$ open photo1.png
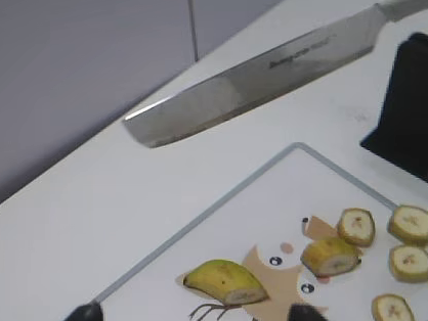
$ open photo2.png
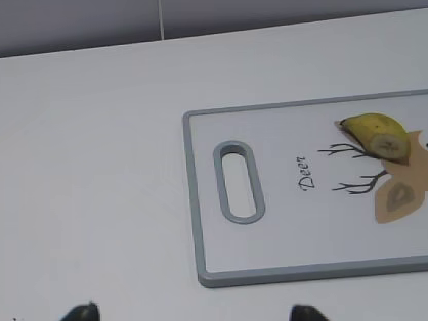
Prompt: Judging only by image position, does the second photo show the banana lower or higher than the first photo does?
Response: higher

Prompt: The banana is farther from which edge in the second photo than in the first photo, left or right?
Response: left

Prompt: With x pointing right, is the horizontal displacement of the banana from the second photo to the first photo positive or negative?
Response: negative

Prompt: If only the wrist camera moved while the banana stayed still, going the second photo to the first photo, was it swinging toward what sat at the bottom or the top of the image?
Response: the top

